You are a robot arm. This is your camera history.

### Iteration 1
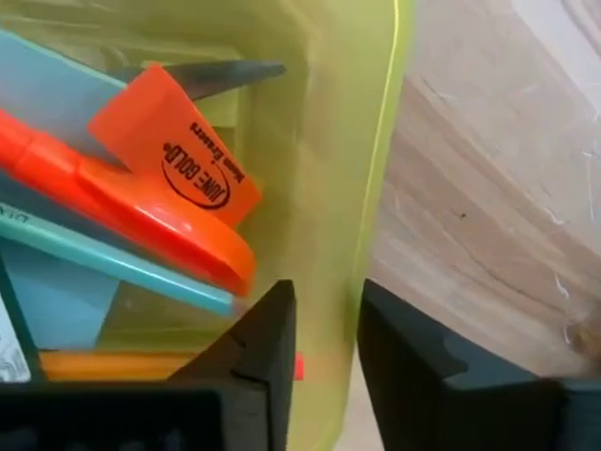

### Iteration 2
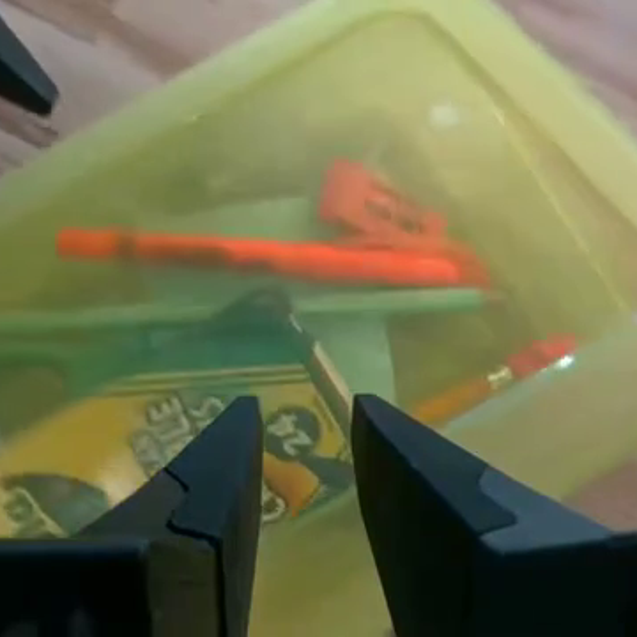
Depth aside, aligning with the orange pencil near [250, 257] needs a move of 14 millimeters left and 4 millimeters up.
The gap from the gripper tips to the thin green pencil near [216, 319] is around 100 millimeters.
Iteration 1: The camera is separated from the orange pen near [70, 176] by 81 millimeters.
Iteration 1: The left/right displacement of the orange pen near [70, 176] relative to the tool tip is 54 millimeters left.
